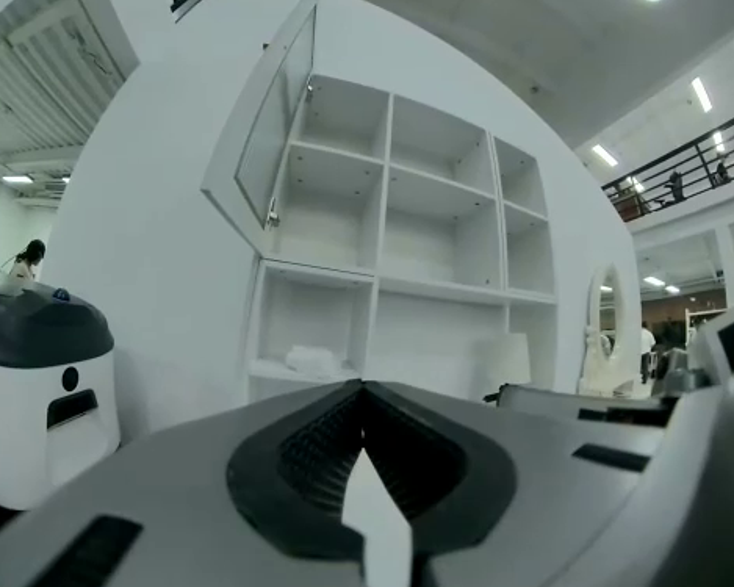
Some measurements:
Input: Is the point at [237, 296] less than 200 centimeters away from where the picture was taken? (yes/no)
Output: Yes.
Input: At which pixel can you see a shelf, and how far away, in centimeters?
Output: [393, 237], 87.3 centimeters
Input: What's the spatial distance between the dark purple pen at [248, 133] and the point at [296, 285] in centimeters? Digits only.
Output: Not in frame.
